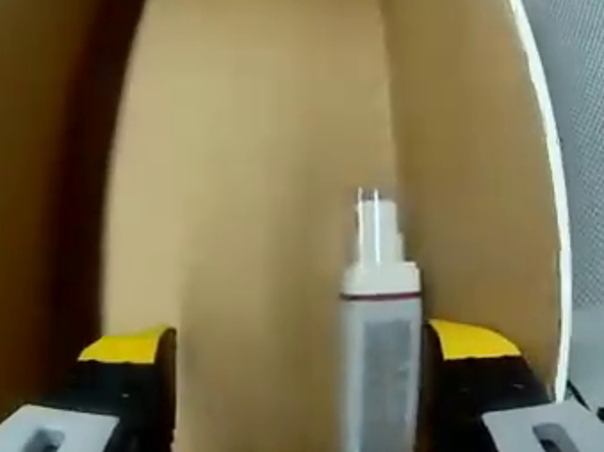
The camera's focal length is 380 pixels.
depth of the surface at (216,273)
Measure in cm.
It's roughly 14.4 cm from the lens.
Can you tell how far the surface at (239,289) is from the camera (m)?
It's roughly 0.145 m from the lens.
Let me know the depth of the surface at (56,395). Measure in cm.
Looks like 7.0 cm.
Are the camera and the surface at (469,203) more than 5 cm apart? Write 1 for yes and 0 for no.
1
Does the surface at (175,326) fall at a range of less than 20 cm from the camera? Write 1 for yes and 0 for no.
1
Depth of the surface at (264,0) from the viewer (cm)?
It's about 16.1 cm away.
